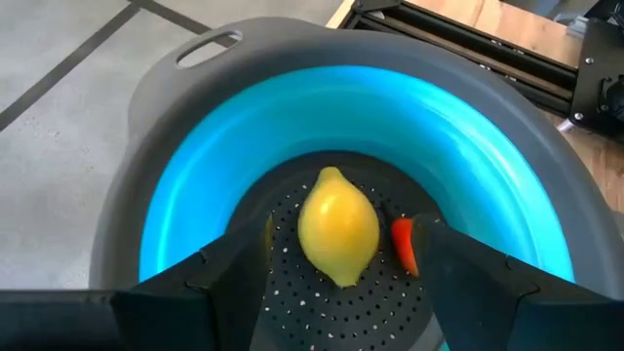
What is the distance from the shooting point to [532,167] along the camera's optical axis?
5.75 inches

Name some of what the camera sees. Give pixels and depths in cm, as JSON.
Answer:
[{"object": "yellow lemon", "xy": [337, 227], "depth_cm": 15.4}, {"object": "blue bowl", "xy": [196, 185], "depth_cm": 15.5}]

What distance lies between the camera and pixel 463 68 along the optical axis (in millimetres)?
154

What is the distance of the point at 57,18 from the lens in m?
1.573

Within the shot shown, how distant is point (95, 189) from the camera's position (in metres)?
1.232

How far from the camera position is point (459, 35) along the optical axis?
0.454m

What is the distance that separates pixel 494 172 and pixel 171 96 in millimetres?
159

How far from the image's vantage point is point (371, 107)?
0.593ft

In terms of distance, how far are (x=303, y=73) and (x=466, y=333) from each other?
0.137 meters

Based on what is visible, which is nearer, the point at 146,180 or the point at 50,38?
the point at 146,180

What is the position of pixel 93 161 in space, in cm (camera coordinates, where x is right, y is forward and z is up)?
(-90.2, 127.8, 6.9)

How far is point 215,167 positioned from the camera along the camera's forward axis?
16.4 cm

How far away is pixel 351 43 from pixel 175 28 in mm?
1754

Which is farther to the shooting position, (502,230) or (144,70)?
(144,70)

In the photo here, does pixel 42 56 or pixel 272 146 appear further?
pixel 42 56

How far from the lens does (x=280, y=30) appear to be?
6.25 inches

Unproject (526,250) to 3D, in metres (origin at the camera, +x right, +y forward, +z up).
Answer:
(0.101, 0.148, -0.034)

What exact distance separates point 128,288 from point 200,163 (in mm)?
63
